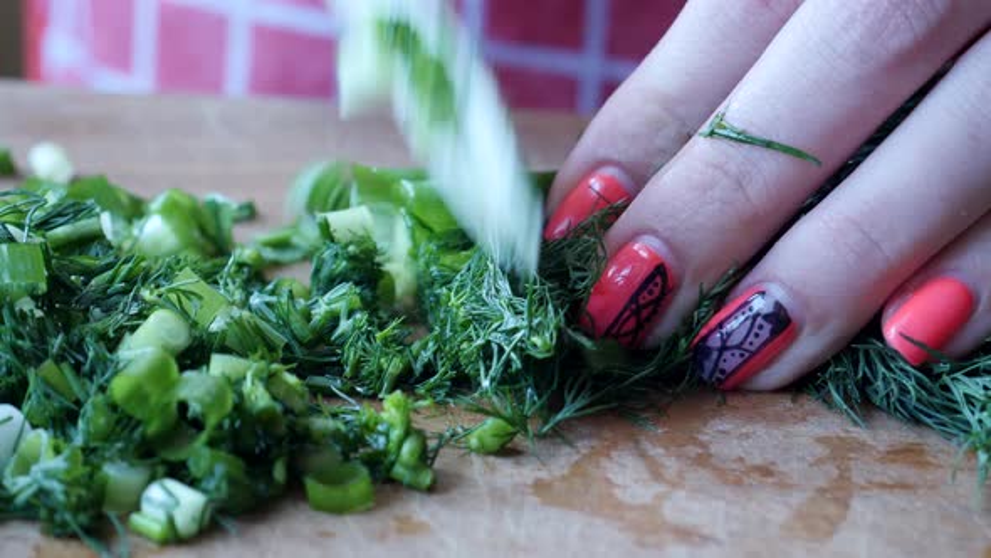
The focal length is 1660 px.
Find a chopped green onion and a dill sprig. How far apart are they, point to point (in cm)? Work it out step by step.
Chopped green onion: pixel (148, 389), depth ≈ 24.1 cm
Dill sprig: pixel (749, 138), depth ≈ 28.0 cm
Difference across the image ≈ 10.2 cm
Depth difference = 28.0 - 24.1 = 3.9 cm
Distance = √(difference across the image² + depth difference²) = √(10.2² + 3.9²) = 10.9 cm
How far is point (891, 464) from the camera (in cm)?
26.0
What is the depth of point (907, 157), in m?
0.272
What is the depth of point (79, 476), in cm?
23.4
